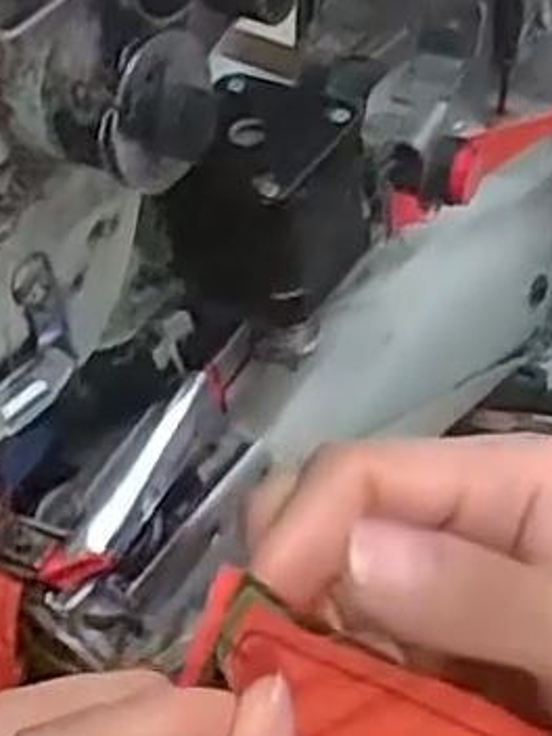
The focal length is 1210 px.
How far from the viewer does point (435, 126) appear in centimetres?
32.6

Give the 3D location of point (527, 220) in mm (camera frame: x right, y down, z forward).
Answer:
(94, -54, 454)

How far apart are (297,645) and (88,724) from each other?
0.047m

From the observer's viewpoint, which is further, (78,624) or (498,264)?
(498,264)

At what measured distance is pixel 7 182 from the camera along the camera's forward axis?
0.241 metres

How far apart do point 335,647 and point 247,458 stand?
0.150 m

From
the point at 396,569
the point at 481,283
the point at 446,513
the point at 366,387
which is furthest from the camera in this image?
the point at 481,283

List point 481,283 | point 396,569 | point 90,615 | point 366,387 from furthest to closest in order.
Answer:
point 481,283, point 366,387, point 90,615, point 396,569

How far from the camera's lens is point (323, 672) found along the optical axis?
216 millimetres

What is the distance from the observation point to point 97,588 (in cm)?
32.4

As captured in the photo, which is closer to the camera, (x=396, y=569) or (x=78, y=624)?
(x=396, y=569)

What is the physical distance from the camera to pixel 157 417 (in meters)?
0.333

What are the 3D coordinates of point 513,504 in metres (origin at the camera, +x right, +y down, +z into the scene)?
(0.049, 0.028, 0.244)

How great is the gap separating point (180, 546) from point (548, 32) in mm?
237

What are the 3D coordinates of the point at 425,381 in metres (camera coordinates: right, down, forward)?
(0.054, 0.005, 0.432)

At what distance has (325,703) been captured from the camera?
217mm

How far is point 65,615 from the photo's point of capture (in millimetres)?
321

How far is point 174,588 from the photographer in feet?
1.112

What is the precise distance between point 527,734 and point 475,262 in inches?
9.47

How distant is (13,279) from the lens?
0.830 feet

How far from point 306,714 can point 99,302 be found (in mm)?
108

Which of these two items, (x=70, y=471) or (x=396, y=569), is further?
(x=70, y=471)

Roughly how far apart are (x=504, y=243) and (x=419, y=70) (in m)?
0.125
